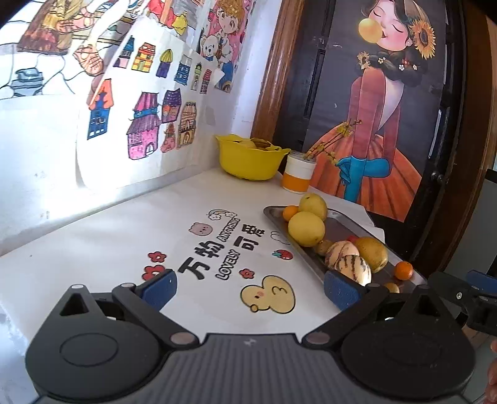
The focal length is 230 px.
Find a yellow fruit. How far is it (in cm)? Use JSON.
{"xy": [306, 227], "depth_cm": 34.0}
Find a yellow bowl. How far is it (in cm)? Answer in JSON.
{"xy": [254, 164], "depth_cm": 58.3}
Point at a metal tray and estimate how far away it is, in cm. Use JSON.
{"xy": [340, 226], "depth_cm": 46.2}
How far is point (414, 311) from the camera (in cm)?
6.1
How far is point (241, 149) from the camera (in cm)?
55.8
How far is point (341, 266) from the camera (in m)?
0.252
